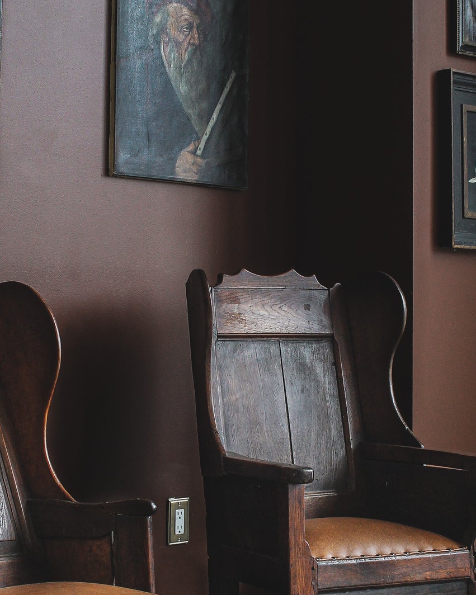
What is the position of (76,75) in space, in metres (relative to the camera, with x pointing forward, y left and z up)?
(3.33, 0.47, 0.65)

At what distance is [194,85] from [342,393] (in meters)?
1.06

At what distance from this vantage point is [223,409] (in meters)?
3.12

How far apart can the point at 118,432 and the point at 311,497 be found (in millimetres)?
605

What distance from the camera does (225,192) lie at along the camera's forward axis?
3.68 metres

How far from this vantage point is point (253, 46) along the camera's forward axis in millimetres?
3783

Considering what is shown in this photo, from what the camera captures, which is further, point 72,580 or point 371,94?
point 371,94

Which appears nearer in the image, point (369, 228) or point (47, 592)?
point (47, 592)

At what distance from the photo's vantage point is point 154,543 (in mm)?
3415

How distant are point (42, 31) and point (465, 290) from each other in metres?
1.57

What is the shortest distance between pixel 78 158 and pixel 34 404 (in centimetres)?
85

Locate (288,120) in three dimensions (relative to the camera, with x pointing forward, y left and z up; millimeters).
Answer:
(3878, -170, 597)

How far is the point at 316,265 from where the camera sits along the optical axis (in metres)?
3.82

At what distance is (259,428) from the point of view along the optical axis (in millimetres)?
3178

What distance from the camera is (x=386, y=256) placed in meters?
3.64

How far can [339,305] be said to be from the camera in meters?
3.42

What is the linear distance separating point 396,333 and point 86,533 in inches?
43.2

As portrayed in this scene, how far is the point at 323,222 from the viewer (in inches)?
149

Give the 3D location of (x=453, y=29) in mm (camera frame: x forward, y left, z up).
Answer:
(3705, -691, 860)

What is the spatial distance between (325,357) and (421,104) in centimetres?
88

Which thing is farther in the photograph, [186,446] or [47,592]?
[186,446]
